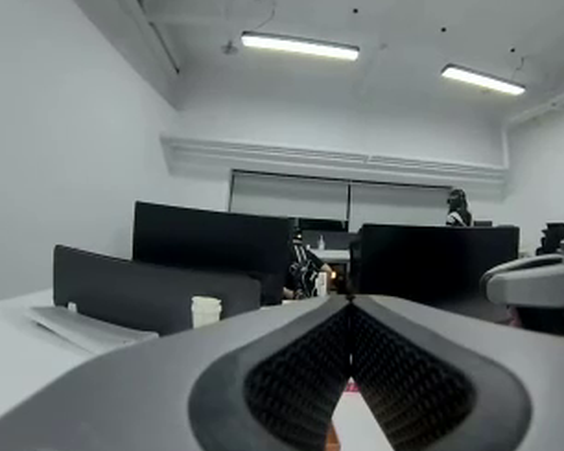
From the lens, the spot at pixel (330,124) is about 379cm away.
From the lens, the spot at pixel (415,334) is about 8cm away.
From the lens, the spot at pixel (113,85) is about 239cm away.
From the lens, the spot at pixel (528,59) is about 227cm away.
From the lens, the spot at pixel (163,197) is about 396cm away.
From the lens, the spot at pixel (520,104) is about 300cm away.
